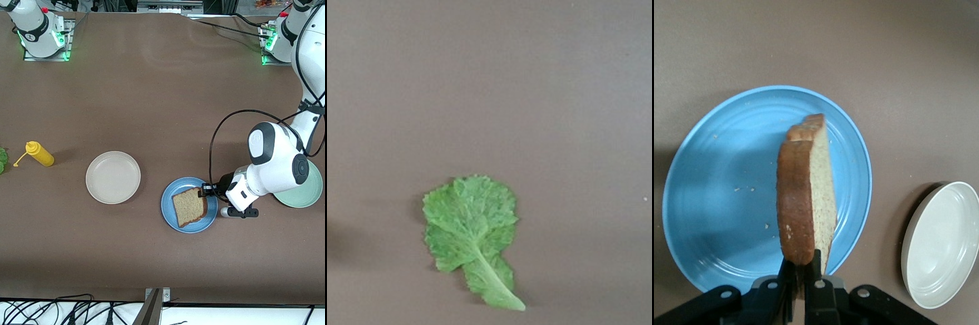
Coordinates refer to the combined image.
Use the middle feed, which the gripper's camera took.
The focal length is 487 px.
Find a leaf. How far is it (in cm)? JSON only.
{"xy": [473, 234], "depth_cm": 56.9}
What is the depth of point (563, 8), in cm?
56.4
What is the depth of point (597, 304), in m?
0.606
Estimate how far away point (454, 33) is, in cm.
56.6
